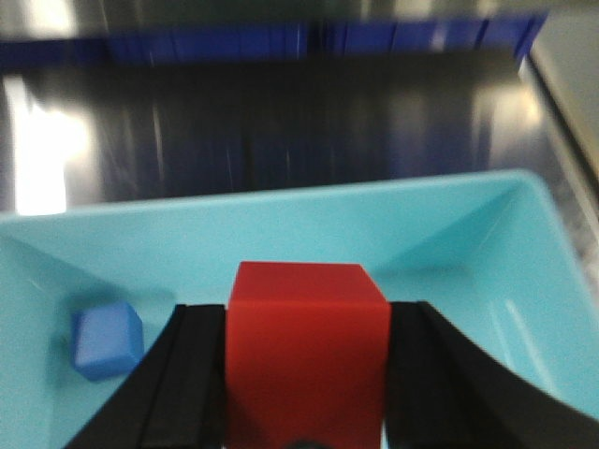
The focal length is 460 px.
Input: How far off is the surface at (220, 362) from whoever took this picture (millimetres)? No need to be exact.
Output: 90 mm
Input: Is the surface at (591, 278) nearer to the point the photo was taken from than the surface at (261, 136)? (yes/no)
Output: yes
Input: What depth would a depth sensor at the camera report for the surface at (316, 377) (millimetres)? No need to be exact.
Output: 95 mm
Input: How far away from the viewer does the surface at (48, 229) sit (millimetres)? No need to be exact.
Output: 268 mm
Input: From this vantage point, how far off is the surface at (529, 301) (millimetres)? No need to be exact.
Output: 291 mm
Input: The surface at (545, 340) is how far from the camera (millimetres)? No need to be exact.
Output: 281 mm
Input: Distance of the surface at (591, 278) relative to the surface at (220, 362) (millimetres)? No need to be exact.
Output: 364 mm
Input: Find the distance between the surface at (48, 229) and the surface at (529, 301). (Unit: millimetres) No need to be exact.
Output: 293 mm
